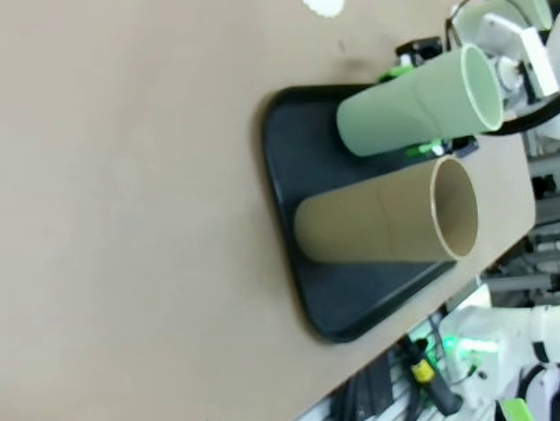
Relative to the camera, the spot at pixel 145,258 sits at a depth of 377 millimeters.
In this image, the depth of the spot at pixel 154,357 is roughly 368 millimeters.
From the lens, the spot at pixel 20,10 is about 323 millimeters away.
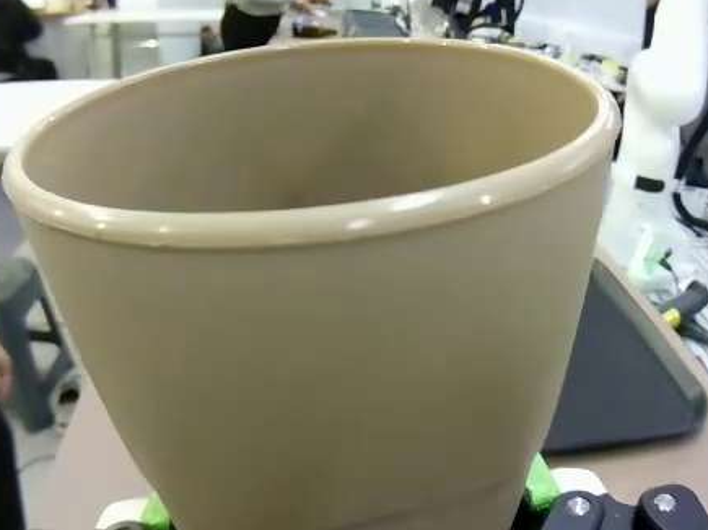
Relative to the camera, the spot at pixel 414,392 sits at a depth of 65 millimeters.
In this image, the depth of the spot at pixel 510,62 is roughly 98 millimeters.
From the lens, the spot at pixel 673,382 is about 518 millimeters away.
